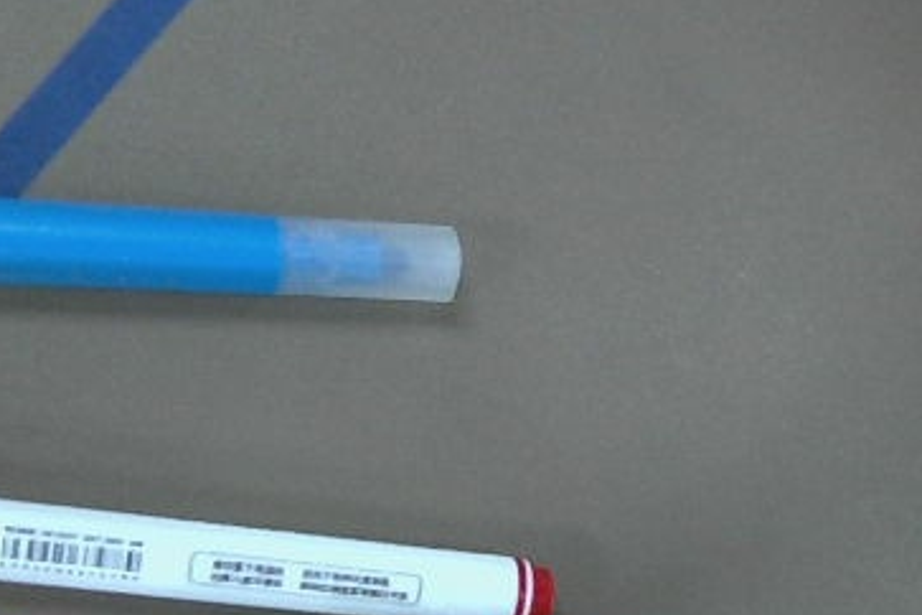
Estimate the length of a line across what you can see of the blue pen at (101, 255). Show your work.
Physical size: about 1.4 cm
Edge pixels: (100, 286), (103, 207)
Size in pixels = sqrt((103 - 100)^2 + (286 - 207)^2) = 79 px
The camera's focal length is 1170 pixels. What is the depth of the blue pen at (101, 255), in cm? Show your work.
Depth = focal length * physical size / size in pixels = 1170 * 1.4 / 79 = 20.7 cm
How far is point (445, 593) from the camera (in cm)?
23.4
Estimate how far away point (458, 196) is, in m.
0.246
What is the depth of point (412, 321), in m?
0.244
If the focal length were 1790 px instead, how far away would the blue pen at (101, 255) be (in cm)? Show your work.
Depth = focal length * physical size / size in pixels = 1790 * 1.4 / 79 = 31.7 cm
